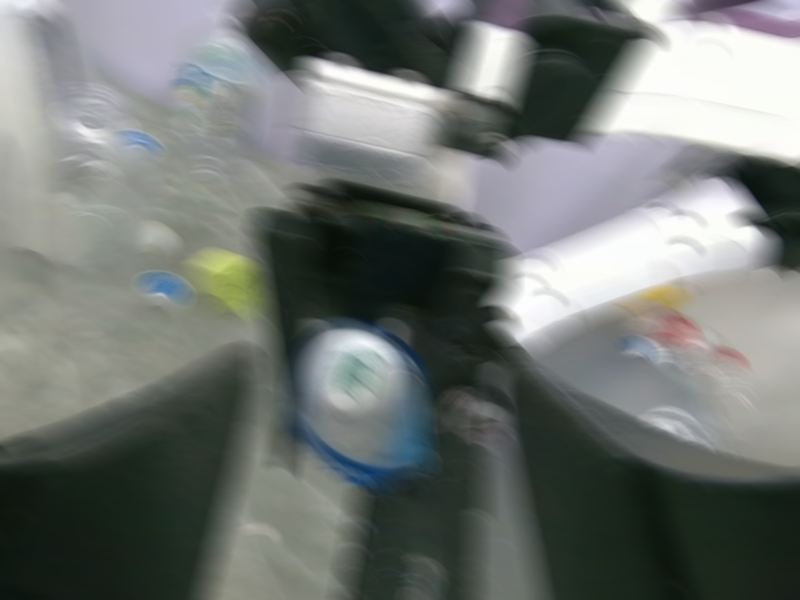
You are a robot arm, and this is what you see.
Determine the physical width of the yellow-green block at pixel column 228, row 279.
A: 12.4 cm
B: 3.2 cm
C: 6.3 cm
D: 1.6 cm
C: 6.3 cm
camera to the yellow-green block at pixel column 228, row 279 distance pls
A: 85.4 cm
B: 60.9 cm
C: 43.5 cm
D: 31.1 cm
C: 43.5 cm
